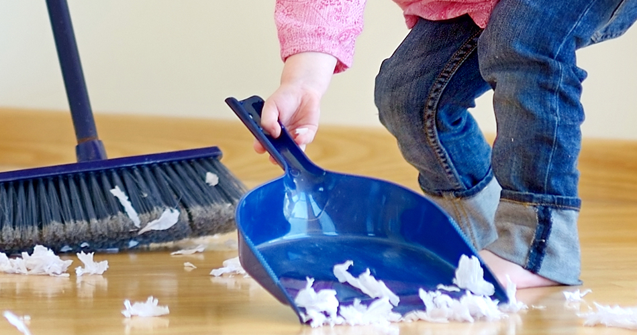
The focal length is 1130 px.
1. So which is further, the blue dustpan located at 342,229 or the spot at pixel 403,65?
(a) the spot at pixel 403,65
(b) the blue dustpan located at 342,229
a
2. nearer the camera? the spot at pixel 221,203 or the spot at pixel 509,120
(a) the spot at pixel 509,120
(b) the spot at pixel 221,203
a
3. Is the rolled denim cuff located at 540,240 more than 8.4 ft from where the picture was taken?
(a) No
(b) Yes
a
